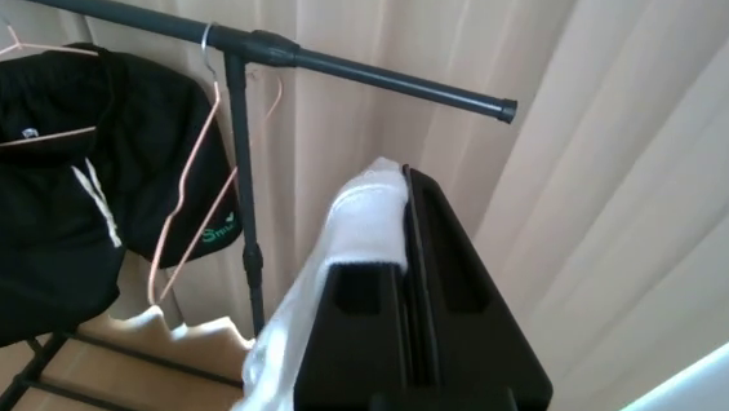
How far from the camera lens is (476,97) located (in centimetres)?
40.3

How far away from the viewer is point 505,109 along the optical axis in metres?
0.403

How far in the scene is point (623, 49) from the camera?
1.893 feet

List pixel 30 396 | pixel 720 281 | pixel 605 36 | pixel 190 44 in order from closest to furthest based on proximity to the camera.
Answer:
pixel 605 36
pixel 190 44
pixel 720 281
pixel 30 396

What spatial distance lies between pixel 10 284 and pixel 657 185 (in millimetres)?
1113

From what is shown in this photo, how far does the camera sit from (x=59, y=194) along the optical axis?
0.640 metres

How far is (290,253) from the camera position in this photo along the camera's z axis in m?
1.054

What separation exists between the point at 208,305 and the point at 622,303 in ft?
3.921

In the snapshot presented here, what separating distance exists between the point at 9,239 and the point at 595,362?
1.328 m

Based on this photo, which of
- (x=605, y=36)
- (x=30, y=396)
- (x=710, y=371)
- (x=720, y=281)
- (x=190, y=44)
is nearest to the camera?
(x=605, y=36)

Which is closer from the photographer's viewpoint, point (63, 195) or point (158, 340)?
point (63, 195)

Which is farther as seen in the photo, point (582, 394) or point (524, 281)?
point (582, 394)

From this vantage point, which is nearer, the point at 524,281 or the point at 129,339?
the point at 524,281

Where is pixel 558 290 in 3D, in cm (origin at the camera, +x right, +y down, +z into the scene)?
(44.1, 19.3, 96.0)

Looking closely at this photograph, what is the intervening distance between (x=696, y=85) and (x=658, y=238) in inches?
12.74

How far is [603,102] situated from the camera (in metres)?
0.637

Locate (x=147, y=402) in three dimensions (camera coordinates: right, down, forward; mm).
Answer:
(-667, 605, 1288)

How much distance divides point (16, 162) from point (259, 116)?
39.7 centimetres

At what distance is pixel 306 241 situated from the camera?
1.008 m

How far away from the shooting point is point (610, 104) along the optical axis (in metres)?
0.635

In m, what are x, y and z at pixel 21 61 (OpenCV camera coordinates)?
(-0.464, -0.194, 0.559)

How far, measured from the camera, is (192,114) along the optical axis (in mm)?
708

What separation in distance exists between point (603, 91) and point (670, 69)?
8.5 centimetres
